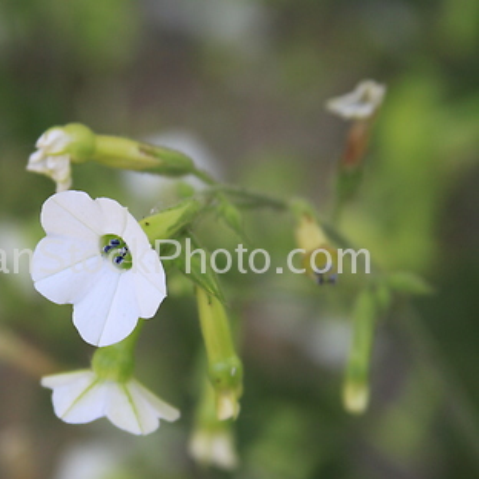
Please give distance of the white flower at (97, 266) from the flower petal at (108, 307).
In the real scene, the white flower at (97, 266) and the flower petal at (108, 307) are separated by 1.2 cm, point to point.
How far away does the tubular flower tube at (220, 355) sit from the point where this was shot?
From where the picture was taken, the tubular flower tube at (220, 355) is about 26.7 cm away.
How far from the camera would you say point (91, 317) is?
Point (91, 317) is at a depth of 25.1 cm.
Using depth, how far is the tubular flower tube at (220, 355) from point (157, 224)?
As the crow flies, the tubular flower tube at (220, 355) to point (157, 224) is 3.6 cm.
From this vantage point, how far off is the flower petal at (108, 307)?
The flower petal at (108, 307) has a depth from the camera of 25.2 cm.
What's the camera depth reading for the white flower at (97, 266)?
The white flower at (97, 266) has a depth from the camera of 26.0 cm.
